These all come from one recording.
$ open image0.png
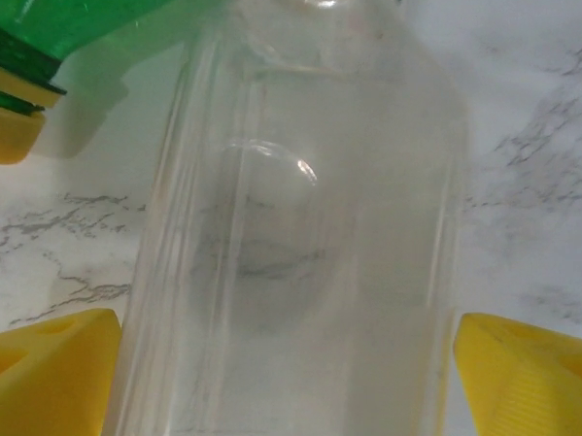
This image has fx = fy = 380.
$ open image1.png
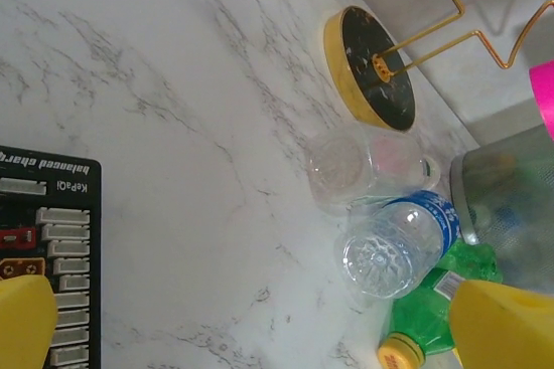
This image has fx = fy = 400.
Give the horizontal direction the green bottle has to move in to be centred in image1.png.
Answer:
left
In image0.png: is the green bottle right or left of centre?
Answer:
left
